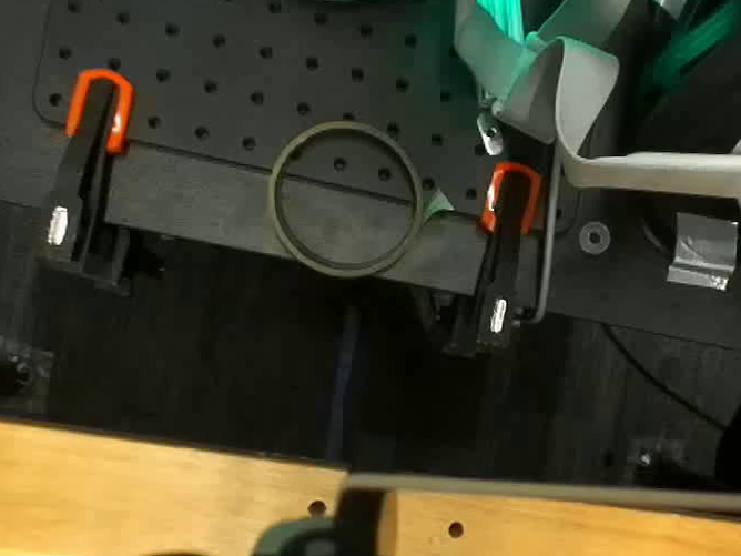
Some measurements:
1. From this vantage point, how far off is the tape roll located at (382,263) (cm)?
44.8 cm.
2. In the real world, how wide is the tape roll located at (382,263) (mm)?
85 mm.
